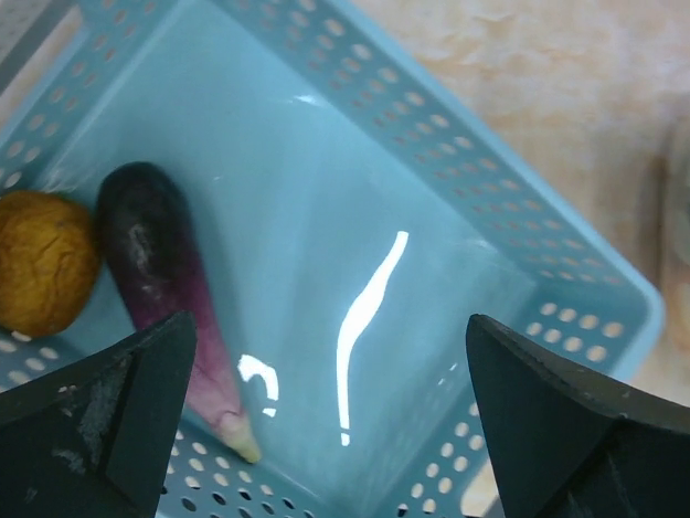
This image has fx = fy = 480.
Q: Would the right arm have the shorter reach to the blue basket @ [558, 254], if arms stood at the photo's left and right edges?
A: yes
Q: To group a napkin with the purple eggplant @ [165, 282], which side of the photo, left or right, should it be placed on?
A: left
